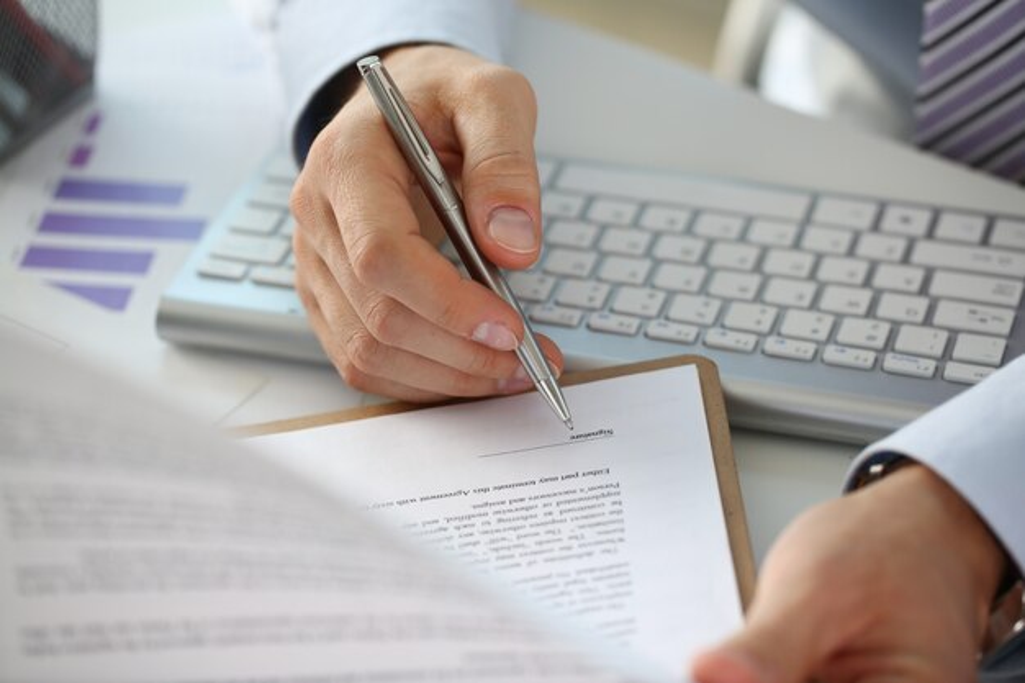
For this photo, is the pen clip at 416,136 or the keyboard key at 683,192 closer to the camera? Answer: The pen clip.
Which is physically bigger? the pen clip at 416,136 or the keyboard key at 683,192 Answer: The keyboard key.
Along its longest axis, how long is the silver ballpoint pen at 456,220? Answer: 13.2 centimetres.
